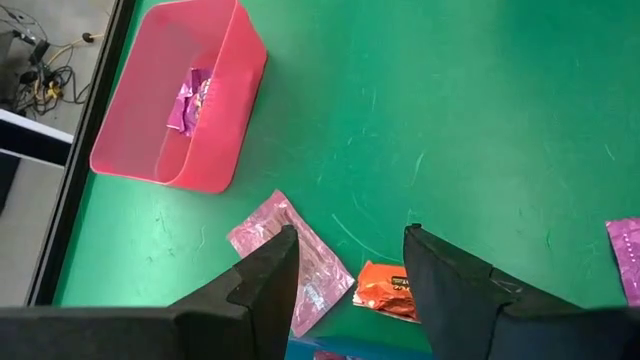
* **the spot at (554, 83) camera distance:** 230 millimetres
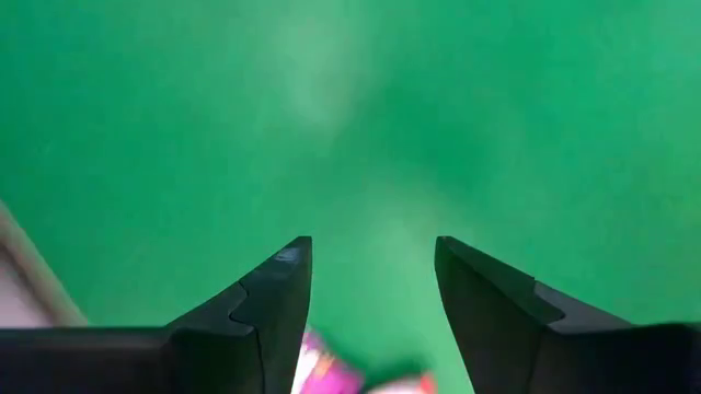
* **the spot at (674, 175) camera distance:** 186 millimetres
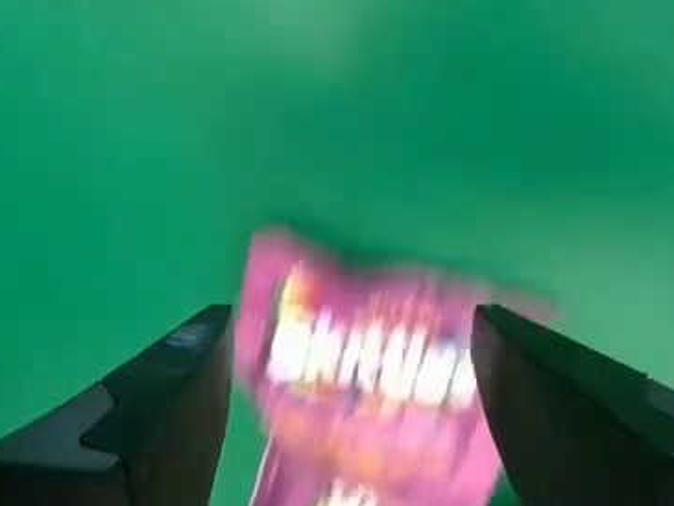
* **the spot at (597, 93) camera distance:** 146 millimetres
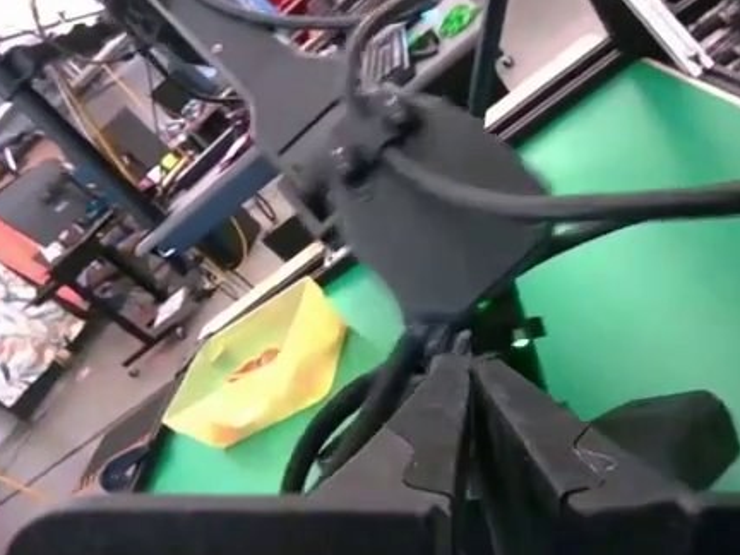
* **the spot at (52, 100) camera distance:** 1077 millimetres
